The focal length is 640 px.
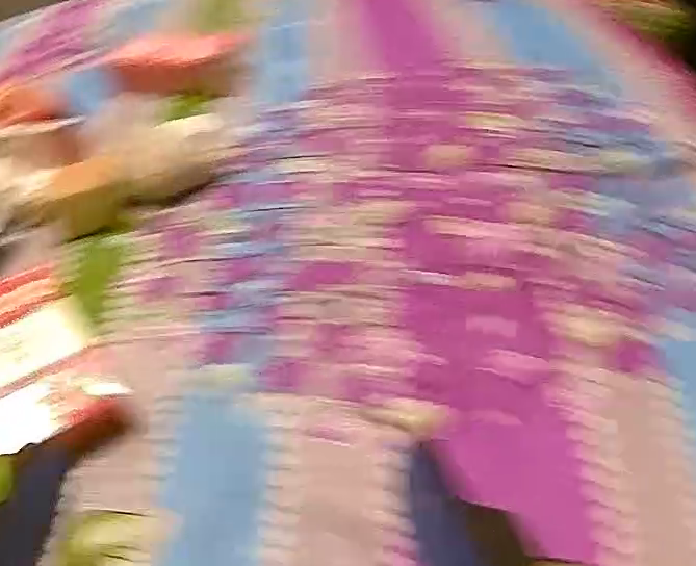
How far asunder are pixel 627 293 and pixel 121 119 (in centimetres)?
42.2

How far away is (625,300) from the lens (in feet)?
0.904

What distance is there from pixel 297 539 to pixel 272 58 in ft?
1.480

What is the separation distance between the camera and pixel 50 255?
1.159 ft

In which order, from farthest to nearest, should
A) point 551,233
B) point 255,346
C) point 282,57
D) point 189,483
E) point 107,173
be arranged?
point 282,57, point 107,173, point 551,233, point 255,346, point 189,483

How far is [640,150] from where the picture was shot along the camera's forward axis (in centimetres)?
36.5

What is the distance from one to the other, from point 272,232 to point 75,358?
134 mm

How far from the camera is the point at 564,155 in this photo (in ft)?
1.207

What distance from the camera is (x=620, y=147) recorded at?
0.368 metres

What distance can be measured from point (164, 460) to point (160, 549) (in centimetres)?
4.1

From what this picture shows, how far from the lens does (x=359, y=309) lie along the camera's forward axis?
29.4 cm

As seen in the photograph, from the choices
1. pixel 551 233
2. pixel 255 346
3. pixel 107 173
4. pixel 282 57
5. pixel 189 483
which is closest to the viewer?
pixel 189 483

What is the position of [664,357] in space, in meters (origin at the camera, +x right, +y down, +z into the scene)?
(0.136, 0.031, 0.248)

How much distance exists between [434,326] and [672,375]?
10.8cm

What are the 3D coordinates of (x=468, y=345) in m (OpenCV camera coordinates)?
(0.052, 0.026, 0.269)

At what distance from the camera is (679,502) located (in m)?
0.198

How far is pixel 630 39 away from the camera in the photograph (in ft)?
1.627

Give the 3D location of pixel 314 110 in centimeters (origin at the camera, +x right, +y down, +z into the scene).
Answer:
(-2.2, -12.5, 45.6)

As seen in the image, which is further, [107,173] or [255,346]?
[107,173]

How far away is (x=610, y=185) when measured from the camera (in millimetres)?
342

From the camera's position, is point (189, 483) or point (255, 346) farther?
point (255, 346)

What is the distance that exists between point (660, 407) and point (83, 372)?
23.4 cm

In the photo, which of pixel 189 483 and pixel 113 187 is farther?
pixel 113 187
